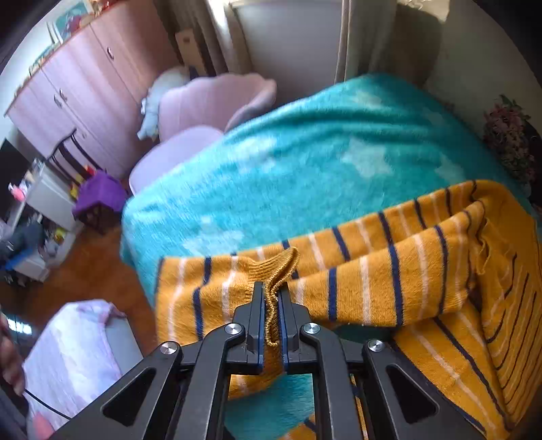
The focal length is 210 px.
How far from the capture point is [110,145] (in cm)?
104.5

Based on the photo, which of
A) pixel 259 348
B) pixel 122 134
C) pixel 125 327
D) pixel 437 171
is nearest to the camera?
pixel 259 348

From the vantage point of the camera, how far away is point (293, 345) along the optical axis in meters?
0.072

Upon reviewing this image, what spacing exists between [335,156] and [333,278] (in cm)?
15.6

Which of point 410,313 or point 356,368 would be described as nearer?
point 356,368

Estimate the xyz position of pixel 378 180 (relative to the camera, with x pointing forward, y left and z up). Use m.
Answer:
(0.202, -0.123, 0.058)

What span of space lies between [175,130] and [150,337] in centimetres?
103.5

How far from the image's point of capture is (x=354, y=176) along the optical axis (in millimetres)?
208

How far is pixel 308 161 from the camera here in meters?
0.219

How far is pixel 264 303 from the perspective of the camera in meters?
0.102

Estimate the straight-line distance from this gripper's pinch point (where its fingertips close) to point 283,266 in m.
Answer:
0.019

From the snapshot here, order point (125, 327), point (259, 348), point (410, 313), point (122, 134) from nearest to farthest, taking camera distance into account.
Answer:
point (259, 348) → point (410, 313) → point (125, 327) → point (122, 134)

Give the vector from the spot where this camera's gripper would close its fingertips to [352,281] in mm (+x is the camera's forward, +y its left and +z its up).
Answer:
(-13, -49, 8)

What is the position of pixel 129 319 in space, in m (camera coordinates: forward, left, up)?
(0.939, 0.804, -0.502)

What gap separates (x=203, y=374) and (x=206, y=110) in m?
0.900

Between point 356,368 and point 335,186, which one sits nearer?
point 356,368

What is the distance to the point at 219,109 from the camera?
71.6 cm

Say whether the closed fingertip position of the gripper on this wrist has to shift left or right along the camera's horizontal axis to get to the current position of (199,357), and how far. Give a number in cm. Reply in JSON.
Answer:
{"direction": "left", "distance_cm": 2.5}

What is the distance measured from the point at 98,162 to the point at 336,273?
1.636 meters

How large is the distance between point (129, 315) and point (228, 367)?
1263 mm

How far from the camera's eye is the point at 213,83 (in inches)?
26.99

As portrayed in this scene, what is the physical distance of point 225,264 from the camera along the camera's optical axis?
0.142 meters

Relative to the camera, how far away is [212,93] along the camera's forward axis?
0.706 metres

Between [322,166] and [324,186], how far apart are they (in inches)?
1.01

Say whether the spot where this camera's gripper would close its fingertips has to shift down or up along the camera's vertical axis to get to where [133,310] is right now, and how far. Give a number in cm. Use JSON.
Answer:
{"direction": "down", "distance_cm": 41.2}

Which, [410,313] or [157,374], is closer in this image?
[157,374]

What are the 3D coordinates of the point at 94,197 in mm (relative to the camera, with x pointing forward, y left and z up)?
(929, 1057, 215)
